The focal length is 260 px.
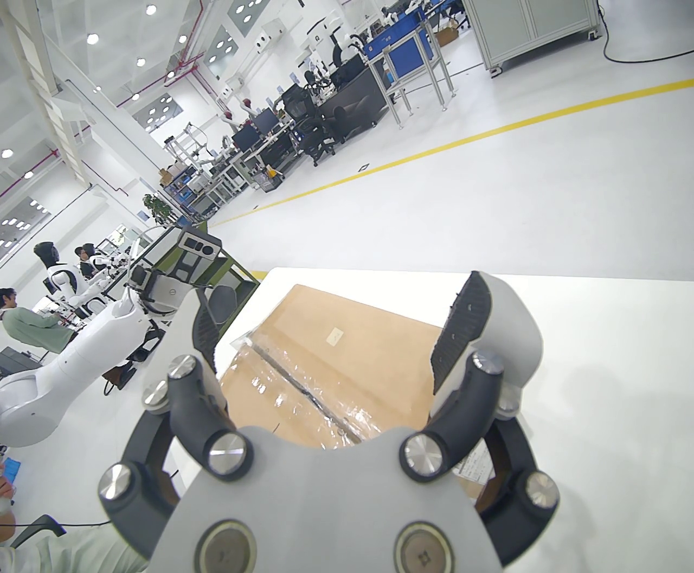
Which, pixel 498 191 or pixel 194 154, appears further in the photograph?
pixel 194 154

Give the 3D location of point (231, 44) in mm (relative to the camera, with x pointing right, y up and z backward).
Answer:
(-2441, 5226, -5474)

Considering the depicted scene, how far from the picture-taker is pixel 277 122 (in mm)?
4333

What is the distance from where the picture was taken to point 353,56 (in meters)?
3.616

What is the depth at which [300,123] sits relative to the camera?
13.007ft

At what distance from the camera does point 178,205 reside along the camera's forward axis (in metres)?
5.452

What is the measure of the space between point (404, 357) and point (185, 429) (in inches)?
8.12

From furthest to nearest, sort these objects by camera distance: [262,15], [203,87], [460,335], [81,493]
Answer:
[203,87], [262,15], [81,493], [460,335]

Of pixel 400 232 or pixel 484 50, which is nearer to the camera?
pixel 400 232

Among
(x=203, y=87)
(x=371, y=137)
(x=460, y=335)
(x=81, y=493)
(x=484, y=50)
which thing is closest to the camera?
(x=460, y=335)

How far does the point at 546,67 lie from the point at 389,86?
1.801 metres

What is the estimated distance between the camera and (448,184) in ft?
5.956

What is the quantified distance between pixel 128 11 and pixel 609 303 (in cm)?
695.3

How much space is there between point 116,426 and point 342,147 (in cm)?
444.3

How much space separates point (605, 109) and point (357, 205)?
71.75 inches

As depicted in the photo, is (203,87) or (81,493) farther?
(203,87)

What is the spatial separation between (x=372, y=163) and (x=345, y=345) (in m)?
3.004

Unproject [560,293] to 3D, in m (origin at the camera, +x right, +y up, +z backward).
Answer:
(0.300, -0.024, -0.335)

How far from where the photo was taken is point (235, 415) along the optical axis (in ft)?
1.059

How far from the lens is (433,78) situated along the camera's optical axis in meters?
2.712

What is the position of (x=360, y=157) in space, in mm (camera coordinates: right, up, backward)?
(261, 1529, -3299)

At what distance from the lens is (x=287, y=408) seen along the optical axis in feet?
0.923

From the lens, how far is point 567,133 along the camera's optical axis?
143.9 cm
